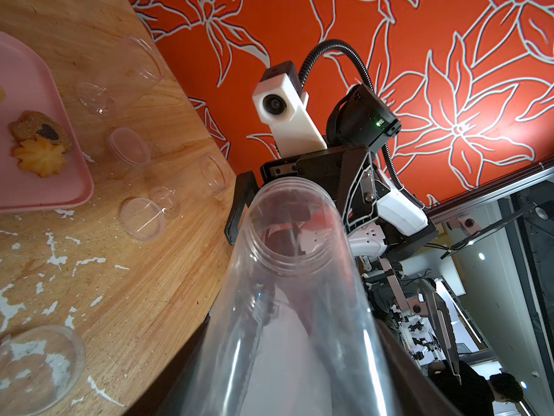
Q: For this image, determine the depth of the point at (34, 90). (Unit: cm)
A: The camera is 31.1 cm from the point at (34, 90).
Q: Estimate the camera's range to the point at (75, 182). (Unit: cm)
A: The point at (75, 182) sits about 30.9 cm away.
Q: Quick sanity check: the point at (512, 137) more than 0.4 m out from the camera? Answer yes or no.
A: Yes.
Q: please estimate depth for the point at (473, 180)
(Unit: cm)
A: Roughly 70.2 cm.
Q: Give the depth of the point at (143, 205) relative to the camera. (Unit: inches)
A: It's about 15.3 in away.
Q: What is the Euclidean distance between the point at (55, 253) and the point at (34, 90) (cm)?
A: It comes to 20.8 cm.
